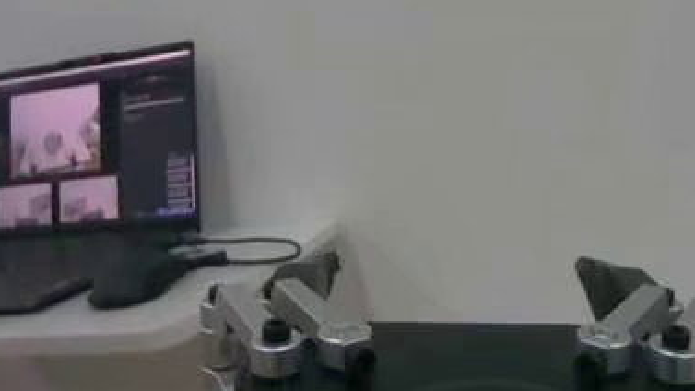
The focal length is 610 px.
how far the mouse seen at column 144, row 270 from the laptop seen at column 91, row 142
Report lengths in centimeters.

38.1 cm.

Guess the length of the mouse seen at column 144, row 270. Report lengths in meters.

0.086 m.

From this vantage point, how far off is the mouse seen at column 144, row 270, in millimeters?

559 mm.

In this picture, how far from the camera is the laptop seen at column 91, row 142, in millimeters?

852 mm.

